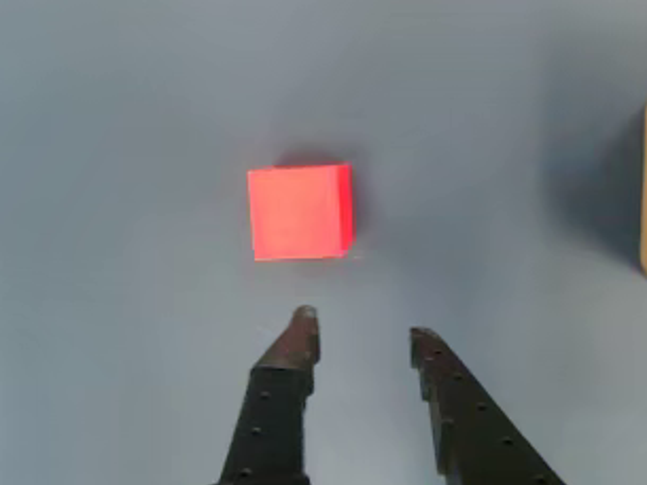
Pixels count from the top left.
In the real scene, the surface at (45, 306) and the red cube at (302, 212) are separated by 0.114 meters, point to point.
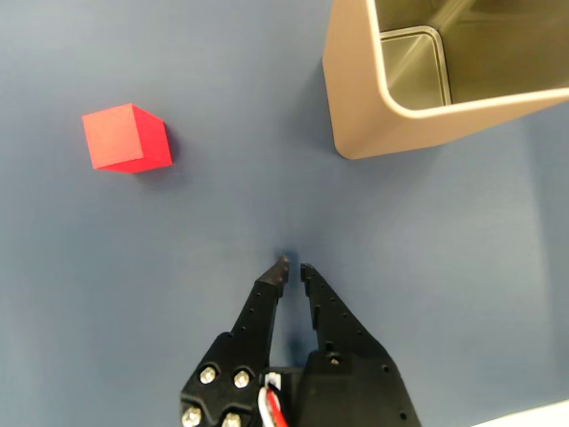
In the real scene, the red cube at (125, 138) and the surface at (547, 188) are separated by 0.249 meters, point to point.
